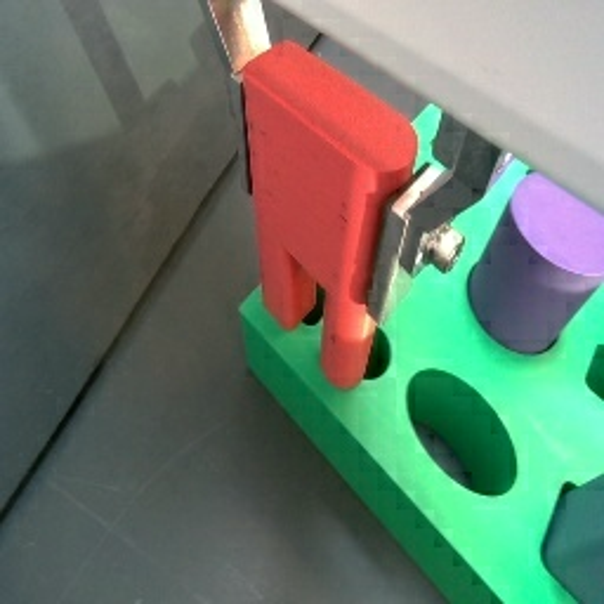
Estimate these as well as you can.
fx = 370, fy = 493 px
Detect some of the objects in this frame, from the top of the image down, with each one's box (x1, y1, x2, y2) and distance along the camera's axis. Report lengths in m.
1. green board with holes: [241, 163, 604, 604]; 0.208 m
2. purple cylinder: [470, 175, 604, 354]; 0.158 m
3. dark green block: [587, 344, 604, 399]; 0.209 m

